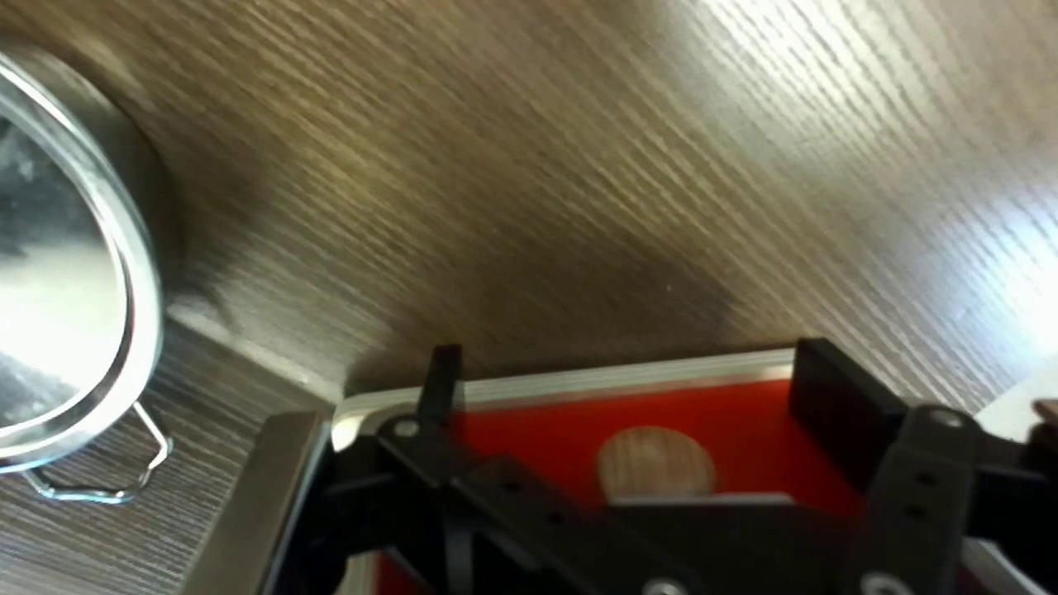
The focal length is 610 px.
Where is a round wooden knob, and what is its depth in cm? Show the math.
Location: (655, 462)
Edge pixels: (597, 468), (709, 458)
Size in the image = √((709 − 597)² + (468 − 458)²) = 112 px
Physical size ≈ 2.7 cm
Depth = focal length × physical size ÷ size in the image = 610 × 2.7 ÷ 112 = 14.7 cm
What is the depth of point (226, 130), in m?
0.143
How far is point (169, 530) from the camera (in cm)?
19.5
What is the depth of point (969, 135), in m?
0.158
